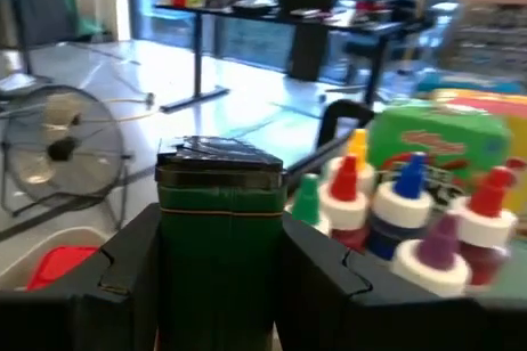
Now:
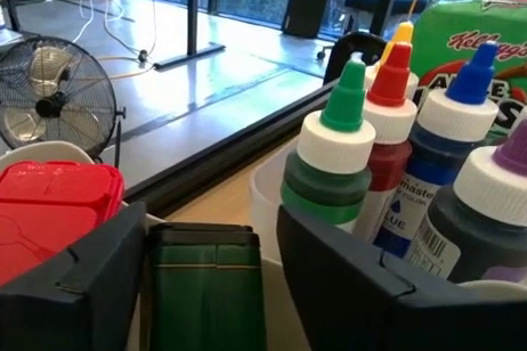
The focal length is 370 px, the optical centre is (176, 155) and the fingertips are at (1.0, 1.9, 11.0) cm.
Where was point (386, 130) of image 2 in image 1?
[345, 220]
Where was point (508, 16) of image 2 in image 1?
[447, 122]
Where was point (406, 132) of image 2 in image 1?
[361, 221]
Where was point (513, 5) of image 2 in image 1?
[453, 112]
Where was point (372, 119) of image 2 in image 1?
[332, 212]
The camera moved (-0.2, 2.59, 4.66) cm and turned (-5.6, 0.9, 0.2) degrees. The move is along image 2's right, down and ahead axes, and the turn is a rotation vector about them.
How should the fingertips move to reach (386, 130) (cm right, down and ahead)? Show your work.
Same point in image 1: (345, 220)
Lens distortion: small
Without the rotation = (345, 220) rotated by (5.6, -0.9, -0.2) degrees = (336, 182)
Parallax in y = 182 - 130 = 52 px
Pixels from centre = 182 - 155 = 27 px
Depth = (focal length * move down - pixels from centre * move ahead) / parallax = (370 * 2.59 - 27 * 4.66) / 52 = (958.3 - 125.82) / 52 = 832.48 / 52 = 16.0 cm
Right of the camera = (x - centre x) * depth / focal length = (386 - 176) * 16.0 / 370 = 9.1 cm
Down from the camera = (y - centre y) * depth / focal length = (130 - 155) * 16.0 / 370 = -1.1 cm
Offset = (right, down, depth) - fingertips = (9.1, -1.1, 16.0) - (1.0, 1.9, 11.0) = (8.1, -3.0, 5.0) cm
If I closed now, would that point be between the fingertips? no
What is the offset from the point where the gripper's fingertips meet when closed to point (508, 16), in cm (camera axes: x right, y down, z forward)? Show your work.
Same point in image 1: (447, 122)
Lens distortion: small
Without the rotation = (447, 122) rotated by (5.6, -0.9, -0.2) degrees = (442, 85)
Parallax in y = 85 - 16 = 69 px
Pixels from centre = 85 - 155 = -70 px
Depth = (focal length * move down - pixels from centre * move ahead) / parallax = (370 * 2.59 - (-70) * 4.66) / 69 = (958.3 - (-326.2)) / 69 = 1284.5 / 69 = 18.6 cm
Right of the camera: about 16.9 cm
Down from the camera: about -7.1 cm
Offset = (right, down, depth) - fingertips = (16.9, -7.1, 18.6) - (1.0, 1.9, 11.0) = (15.9, -9.0, 7.6) cm
If I closed now, would that point be between the fingertips? no
